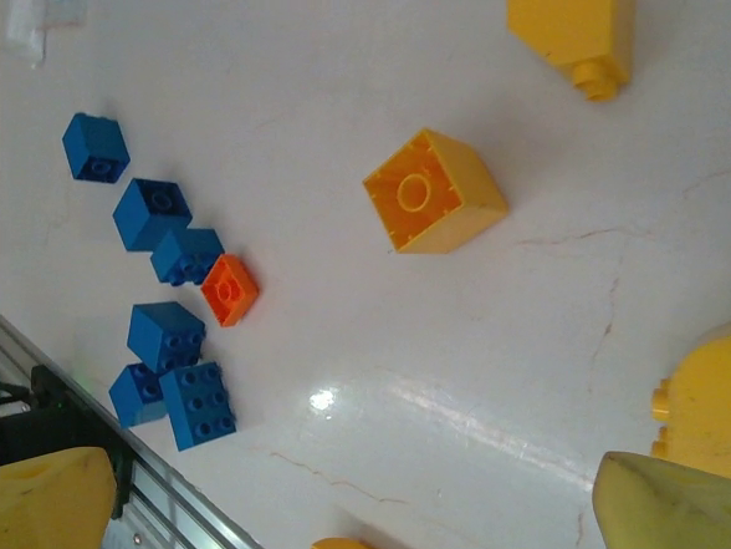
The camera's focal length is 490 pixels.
In image terms, is the blocky yellow-orange brick at column 582, row 37 left of the end effector? Answer in JSON.
Answer:
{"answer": false}
How far in front of the tool tip does the yellow block at column 436, row 196 sit along the gripper's axis, ignoring sideways offset, in centimeters? Answer in JSON.
Answer:
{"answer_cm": 9.8}
What translation, sideways and vertical only, points the jaws at the yellow block at column 436, row 196, in centimeters? Answer in JSON. Use signs: + is right and down.
Answer:
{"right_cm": 2.9, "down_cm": -2.8}
How far must the jaws travel forward to reach the level of the blocky yellow-orange brick at column 582, row 37, in centimeters? Answer in JSON.
Answer:
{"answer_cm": 9.4}
